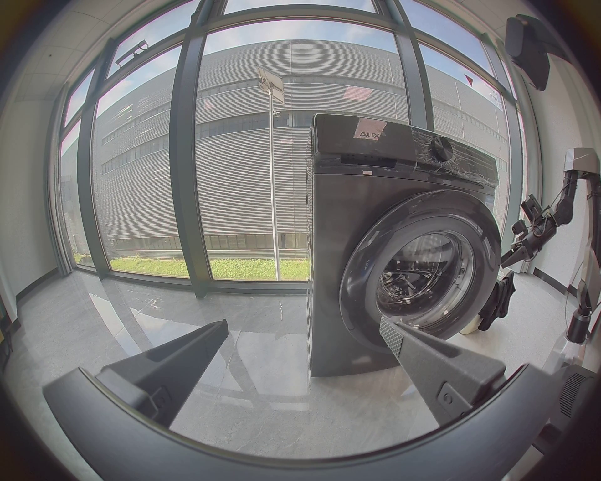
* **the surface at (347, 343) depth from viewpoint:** 434 mm
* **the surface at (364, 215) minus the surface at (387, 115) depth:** -447 mm
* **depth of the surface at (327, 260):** 351 mm
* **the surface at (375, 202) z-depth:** 308 mm
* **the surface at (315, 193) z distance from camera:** 309 mm
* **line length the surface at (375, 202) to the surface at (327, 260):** 158 mm
